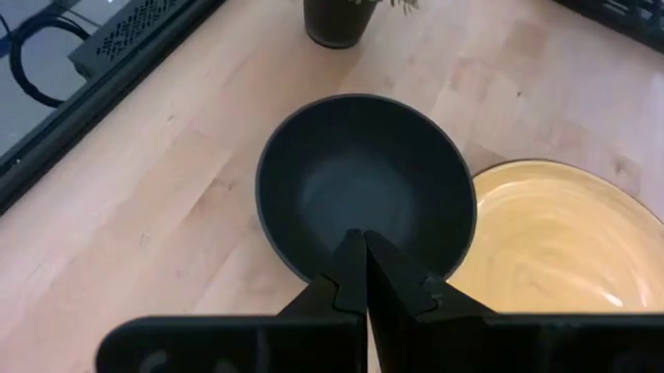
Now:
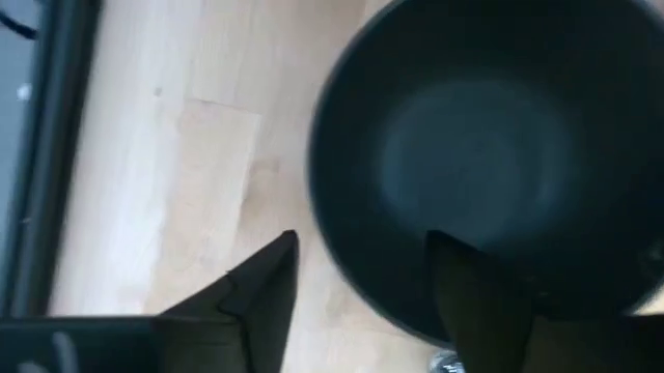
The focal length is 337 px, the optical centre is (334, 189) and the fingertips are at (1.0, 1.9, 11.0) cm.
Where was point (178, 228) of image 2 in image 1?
[135, 207]
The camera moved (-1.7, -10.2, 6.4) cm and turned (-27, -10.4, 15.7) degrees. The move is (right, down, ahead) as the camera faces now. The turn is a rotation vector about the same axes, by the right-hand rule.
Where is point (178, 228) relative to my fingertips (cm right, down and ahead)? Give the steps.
Match in image 1: (135, 207)
Lens distortion: small
With the camera's turn undone = (135, 207) rotated by (27, 10.4, -15.7) degrees = (193, 93)
Shift in y = 93 - 228 = -135 px
Pixels from centre = 93 - 189 = -96 px
Depth = (focal length * move down - pixels from centre * move ahead) / shift = (337 * (-10.2) - (-96) * 6.4) / (-135) = (-3437.4 - (-614.4)) / (-135) = -2823 / (-135) = 20.9 cm
Right of the camera = (x - centre x) * depth / focal length = (178 - 334) * 20.9 / 337 = -9.7 cm
Down from the camera = (y - centre y) * depth / focal length = (228 - 189) * 20.9 / 337 = 2.4 cm
Offset = (right, down, depth) - fingertips = (-9.7, 2.4, 20.9) - (1.0, 1.9, 11.0) = (-10.7, 0.5, 9.9) cm
Between the fingers? no
